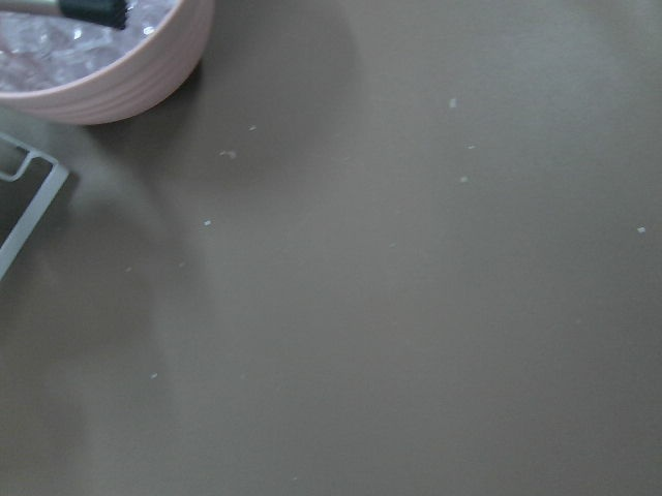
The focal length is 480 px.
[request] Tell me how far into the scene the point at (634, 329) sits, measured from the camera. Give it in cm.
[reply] 28.9 centimeters
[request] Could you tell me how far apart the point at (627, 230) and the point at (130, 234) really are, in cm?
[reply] 33.5 centimeters
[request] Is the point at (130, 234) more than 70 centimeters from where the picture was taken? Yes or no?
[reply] no
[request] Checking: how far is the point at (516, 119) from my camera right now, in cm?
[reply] 33.4 centimeters
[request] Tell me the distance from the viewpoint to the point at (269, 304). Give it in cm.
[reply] 32.1 centimeters
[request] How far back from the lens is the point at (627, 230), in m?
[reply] 0.305 meters
